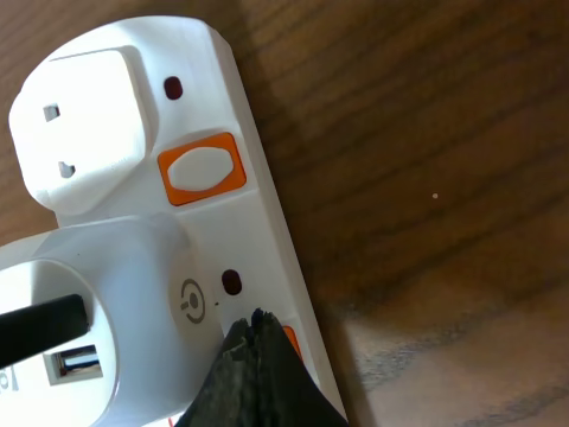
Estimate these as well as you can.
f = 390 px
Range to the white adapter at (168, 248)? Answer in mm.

Approx. 81 mm.

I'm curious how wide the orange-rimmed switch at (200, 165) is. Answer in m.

Approx. 0.015 m.

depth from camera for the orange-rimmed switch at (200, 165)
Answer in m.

Approx. 0.104 m.

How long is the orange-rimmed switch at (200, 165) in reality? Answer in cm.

Approx. 2.1 cm.

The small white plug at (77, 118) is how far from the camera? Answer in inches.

Approx. 4.4 in.

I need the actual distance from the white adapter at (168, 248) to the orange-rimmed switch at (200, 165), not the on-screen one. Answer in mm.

Approx. 31 mm.

